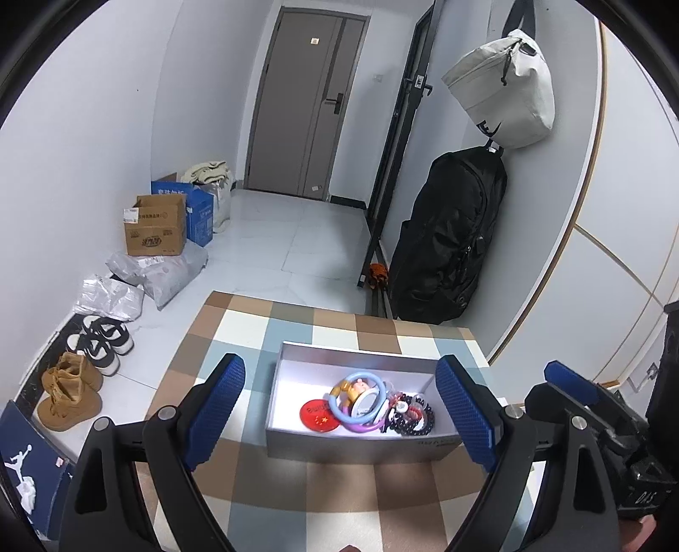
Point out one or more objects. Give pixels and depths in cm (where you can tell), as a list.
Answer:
- black backpack [450,238]: 49.7 cm
- red disc [316,418]: 23.8 cm
- white bag [505,85]
- light blue ring [338,410]
- grey open box [297,442]: 17.6 cm
- purple ring [361,428]

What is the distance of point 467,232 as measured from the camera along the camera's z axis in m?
0.472

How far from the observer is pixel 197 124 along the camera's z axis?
121.5cm

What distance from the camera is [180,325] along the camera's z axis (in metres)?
0.823

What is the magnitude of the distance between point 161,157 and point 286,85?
59.31 inches

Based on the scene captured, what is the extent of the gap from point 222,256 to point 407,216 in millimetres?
946

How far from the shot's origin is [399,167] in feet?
3.098

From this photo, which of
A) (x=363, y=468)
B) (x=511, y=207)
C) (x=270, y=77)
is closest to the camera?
(x=363, y=468)

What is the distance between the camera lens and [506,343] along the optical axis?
0.473 metres

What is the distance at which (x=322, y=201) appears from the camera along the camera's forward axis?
2475 mm

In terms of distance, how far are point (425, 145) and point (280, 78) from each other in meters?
1.735

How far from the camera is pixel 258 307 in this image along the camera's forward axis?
1.219 feet

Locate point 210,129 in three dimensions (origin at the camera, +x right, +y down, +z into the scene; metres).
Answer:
(-0.894, -1.116, 1.416)

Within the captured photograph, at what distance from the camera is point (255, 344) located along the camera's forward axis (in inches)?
12.29

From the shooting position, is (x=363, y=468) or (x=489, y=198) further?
(x=489, y=198)

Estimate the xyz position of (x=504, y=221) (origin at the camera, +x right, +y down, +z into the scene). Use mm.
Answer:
(369, -152, 484)

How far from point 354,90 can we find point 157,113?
68.74 inches
